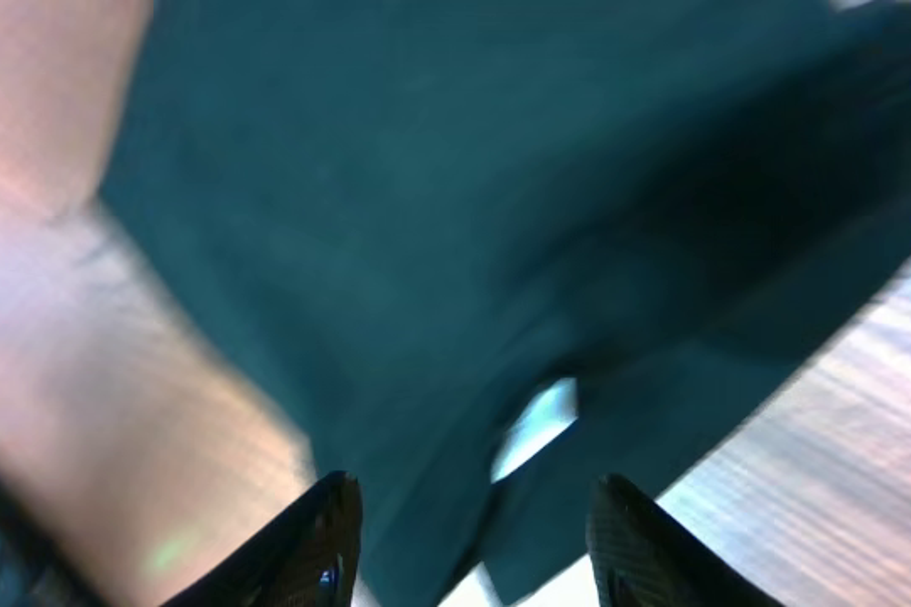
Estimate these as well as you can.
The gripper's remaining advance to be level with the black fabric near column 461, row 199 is 4 inches.
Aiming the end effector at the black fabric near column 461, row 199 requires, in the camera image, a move up.
